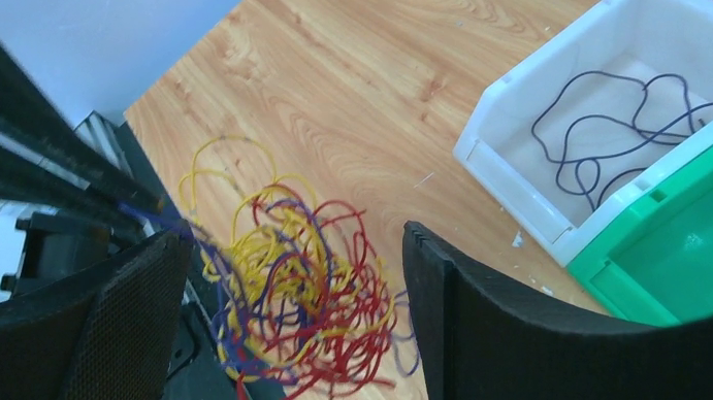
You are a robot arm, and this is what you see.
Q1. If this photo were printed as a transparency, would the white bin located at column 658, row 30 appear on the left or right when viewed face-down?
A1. left

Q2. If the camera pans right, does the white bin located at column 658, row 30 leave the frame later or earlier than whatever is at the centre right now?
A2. later

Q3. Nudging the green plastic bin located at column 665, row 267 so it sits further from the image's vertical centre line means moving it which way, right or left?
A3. right

